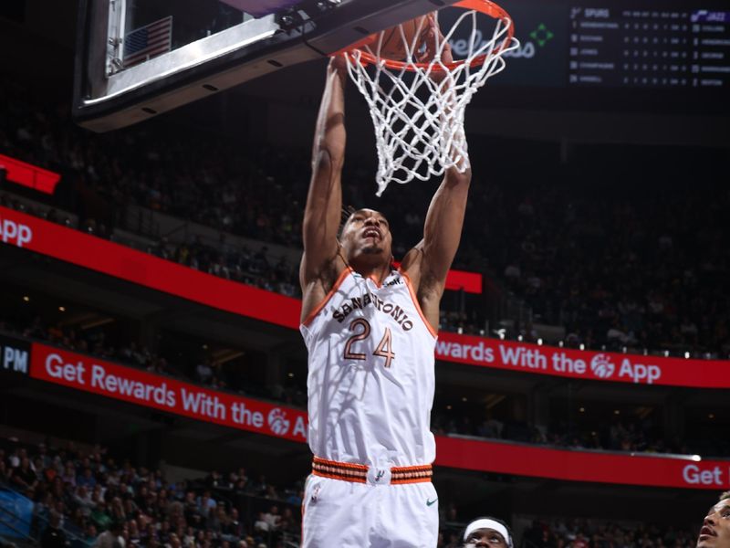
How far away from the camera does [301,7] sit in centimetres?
463

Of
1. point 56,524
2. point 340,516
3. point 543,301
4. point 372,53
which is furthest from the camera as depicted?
point 543,301

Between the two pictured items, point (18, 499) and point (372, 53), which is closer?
point (372, 53)

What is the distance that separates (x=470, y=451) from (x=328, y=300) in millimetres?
18979

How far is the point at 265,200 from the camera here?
86.4ft

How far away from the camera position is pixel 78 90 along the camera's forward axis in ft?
17.7

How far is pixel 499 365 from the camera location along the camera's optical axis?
2352cm

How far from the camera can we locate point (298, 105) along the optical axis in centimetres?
2942

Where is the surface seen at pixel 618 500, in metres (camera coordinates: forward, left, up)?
(27.12, -6.09, -5.43)

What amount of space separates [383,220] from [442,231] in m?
0.28

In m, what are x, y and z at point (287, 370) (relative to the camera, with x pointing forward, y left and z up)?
(25.50, 1.74, -2.17)

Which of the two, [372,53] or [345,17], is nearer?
[345,17]

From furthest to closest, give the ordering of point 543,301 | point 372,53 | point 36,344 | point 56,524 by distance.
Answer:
point 543,301 → point 36,344 → point 56,524 → point 372,53

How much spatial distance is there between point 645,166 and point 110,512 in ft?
67.3

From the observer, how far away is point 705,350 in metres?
25.4

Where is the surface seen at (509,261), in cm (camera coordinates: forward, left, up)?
(2802, -359, 31)

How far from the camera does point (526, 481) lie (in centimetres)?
2506

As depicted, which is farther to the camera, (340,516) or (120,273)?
(120,273)

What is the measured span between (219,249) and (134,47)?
1802 cm

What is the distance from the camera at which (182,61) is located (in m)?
5.11

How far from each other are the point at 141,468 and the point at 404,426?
48.7 feet

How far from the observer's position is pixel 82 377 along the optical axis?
18.7 metres

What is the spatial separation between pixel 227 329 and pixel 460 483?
6.64 m
